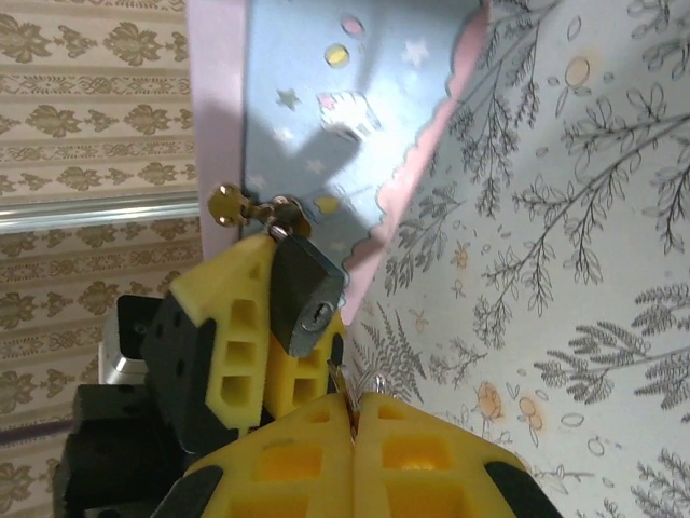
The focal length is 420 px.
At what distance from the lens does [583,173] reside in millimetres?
138

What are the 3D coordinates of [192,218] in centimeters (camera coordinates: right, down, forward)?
(-33.2, -8.6, 89.7)

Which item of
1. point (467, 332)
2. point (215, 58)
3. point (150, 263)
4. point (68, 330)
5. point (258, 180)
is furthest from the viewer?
point (150, 263)

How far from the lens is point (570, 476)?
6.32 inches

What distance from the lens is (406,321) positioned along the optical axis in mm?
271

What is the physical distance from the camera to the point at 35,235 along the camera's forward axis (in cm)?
79.3

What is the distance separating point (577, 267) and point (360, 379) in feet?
0.832

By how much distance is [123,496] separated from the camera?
0.422 ft

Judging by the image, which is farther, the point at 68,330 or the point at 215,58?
the point at 68,330

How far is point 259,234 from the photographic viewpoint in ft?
0.501

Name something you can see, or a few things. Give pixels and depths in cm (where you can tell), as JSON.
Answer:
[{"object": "padlock", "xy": [307, 291], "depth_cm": 13.1}, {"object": "keyhole", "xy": [316, 315], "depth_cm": 13.4}, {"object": "hasp", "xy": [283, 219], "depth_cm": 15.2}, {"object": "flowered bench", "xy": [561, 270], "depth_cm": 15.3}, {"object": "pale blue tin", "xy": [313, 97], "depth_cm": 12.0}, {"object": "key", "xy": [345, 384]}]

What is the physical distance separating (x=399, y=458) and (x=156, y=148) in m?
0.806

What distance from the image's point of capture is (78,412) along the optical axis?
14.8cm

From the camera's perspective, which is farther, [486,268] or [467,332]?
[467,332]

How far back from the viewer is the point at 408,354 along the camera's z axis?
0.276 m

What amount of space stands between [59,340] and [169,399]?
0.753 meters

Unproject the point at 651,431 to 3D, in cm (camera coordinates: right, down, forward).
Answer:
(9.4, 5.3, 12.9)

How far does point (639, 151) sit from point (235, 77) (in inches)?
4.62
